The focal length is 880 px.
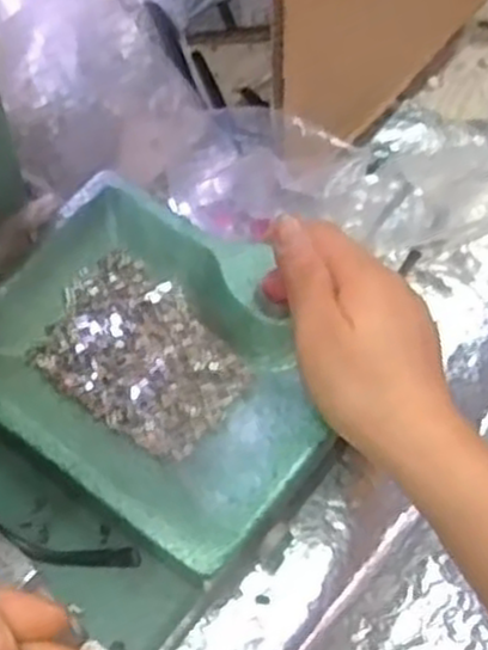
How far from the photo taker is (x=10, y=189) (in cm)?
45.7

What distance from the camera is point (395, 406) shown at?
15.73 inches

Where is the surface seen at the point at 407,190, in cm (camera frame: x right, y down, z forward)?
(10.3, -8.3, 58.7)

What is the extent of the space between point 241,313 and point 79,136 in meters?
0.178

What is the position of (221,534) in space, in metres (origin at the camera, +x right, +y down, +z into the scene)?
(-0.010, 0.096, 0.398)

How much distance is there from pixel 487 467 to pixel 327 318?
0.323 ft

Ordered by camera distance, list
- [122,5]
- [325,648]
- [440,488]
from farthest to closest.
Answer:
[122,5], [325,648], [440,488]

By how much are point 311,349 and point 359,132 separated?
0.251 m

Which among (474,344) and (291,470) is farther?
(474,344)

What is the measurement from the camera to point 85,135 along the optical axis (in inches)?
22.12

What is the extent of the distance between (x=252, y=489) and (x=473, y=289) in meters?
0.224

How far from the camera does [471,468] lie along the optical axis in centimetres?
38.9

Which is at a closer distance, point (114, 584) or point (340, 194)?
point (114, 584)

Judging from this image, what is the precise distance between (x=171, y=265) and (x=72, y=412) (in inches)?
3.81

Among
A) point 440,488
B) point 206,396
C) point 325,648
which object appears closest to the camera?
point 440,488

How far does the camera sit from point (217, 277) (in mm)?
467

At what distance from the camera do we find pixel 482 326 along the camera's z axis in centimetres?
55.0

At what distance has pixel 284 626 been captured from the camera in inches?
17.56

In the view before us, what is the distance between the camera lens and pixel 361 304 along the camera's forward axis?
1.364ft

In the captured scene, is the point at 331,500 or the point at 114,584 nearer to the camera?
the point at 114,584

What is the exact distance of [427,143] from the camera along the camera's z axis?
60.2cm

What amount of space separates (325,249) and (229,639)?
0.203 meters

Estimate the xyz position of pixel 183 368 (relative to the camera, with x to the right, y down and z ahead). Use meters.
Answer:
(-0.031, 0.023, 0.451)
